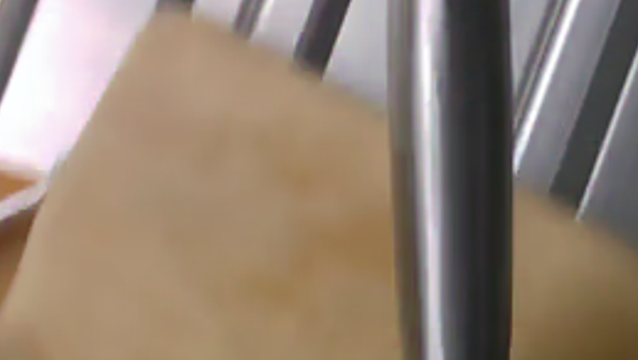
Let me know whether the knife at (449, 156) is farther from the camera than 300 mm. no
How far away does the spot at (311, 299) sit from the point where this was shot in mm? 291
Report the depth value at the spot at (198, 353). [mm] 294
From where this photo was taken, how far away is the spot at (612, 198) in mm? 297
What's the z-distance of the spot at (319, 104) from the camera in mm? 295
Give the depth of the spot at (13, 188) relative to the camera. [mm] 322
